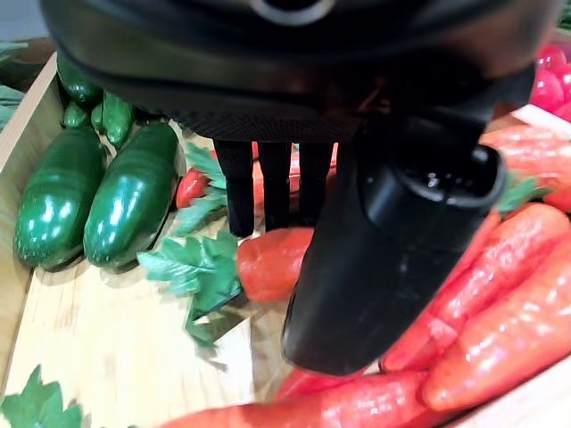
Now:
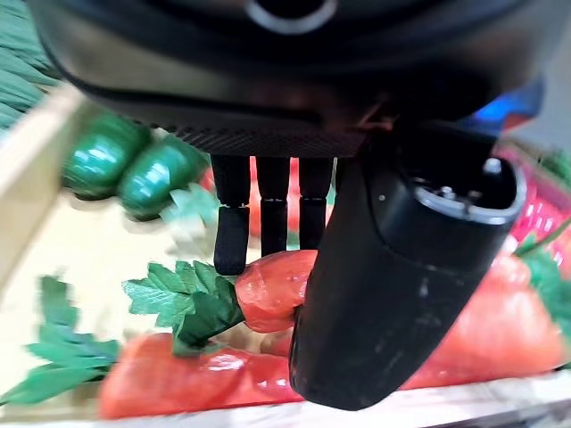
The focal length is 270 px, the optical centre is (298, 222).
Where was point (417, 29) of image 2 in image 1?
on the gripper
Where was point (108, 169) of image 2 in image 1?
[65, 229]
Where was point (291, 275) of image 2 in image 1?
hidden
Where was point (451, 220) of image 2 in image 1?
on the gripper
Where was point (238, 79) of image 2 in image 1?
on the gripper
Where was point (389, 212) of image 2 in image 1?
on the gripper
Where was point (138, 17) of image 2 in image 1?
on the gripper
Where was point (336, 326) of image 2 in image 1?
on the gripper
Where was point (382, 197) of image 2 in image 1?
on the gripper
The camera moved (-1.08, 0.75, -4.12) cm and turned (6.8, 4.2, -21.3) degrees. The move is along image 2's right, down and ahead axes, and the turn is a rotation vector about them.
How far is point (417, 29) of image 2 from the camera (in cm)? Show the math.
Match in image 1: it moves with the camera, so can't triangulate
Depth ≈ 3.8 cm
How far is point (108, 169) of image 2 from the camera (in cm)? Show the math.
Match in image 1: (65, 229)
Lens distortion: small
With the camera's turn undone = (65, 229) rotated by (-6.8, -4.2, 21.3) degrees = (39, 168)
Parallax in x = 39 - 108 = -69 px
Pixels from centre = 39 - 298 = -259 px
Depth = (focal length * move right - pixels from centre * move ahead) / parallax = (270 * (-1.08) - (-259) * (-4.12)) / (-69) = (-291.6 - 1067.08) / (-69) = -1358.68 / (-69) = 19.7 cm
